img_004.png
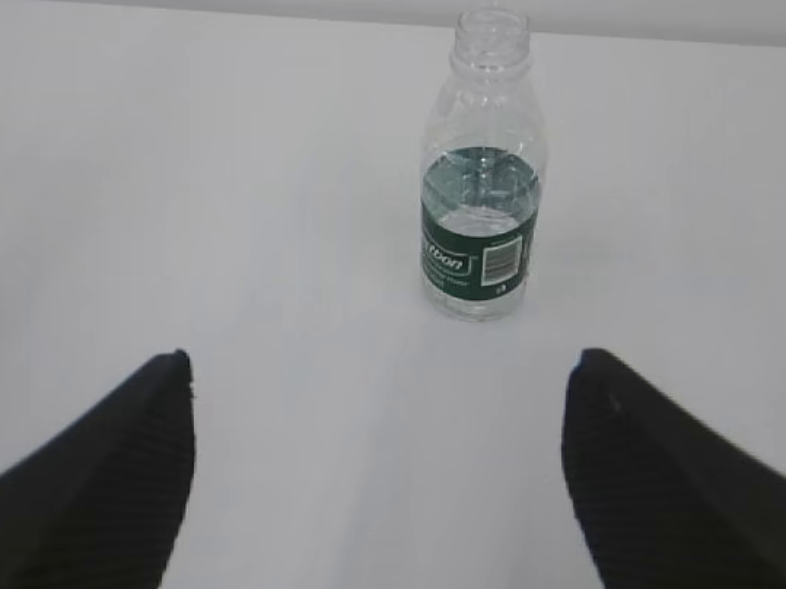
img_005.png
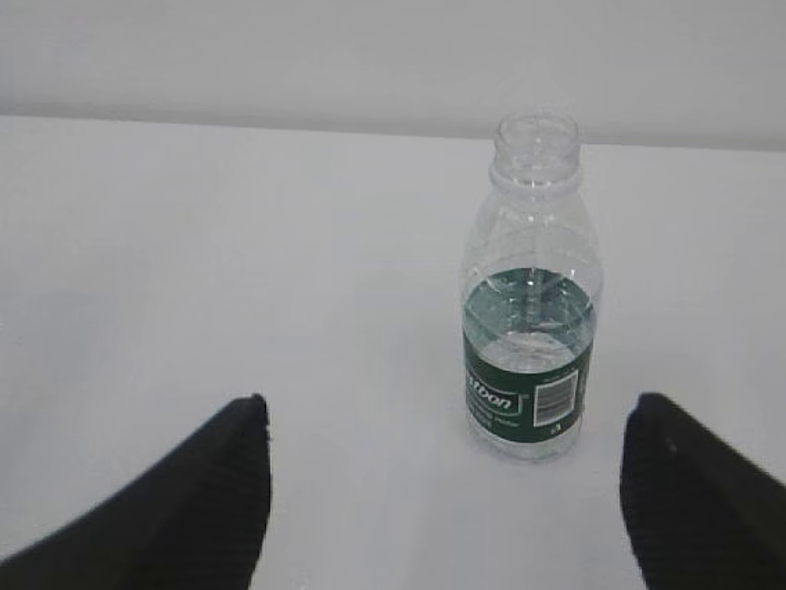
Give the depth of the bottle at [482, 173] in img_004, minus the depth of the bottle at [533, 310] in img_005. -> 5.3 cm
